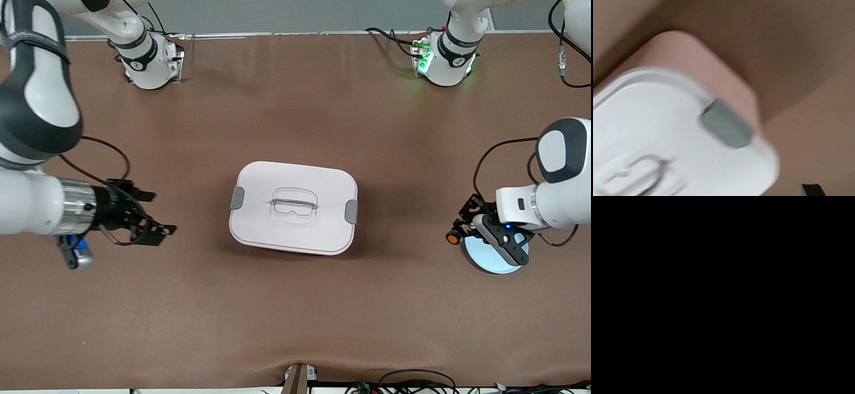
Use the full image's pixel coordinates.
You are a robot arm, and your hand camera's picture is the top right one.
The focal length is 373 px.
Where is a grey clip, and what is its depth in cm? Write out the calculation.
Pixel: (726, 123)
Opposite edges: (717, 138), (738, 114)
Size in pixels = sqrt((738 - 717)^2 + (138 - 114)^2) = 32 px
Actual size: about 3.6 cm
Distance = focal length * actual size / size in pixels = 373 * 3.6 / 32 = 42.0 cm
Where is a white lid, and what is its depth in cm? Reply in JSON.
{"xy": [647, 171], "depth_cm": 46.0}
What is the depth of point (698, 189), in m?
0.473
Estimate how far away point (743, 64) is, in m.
0.548
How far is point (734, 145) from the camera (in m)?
0.416
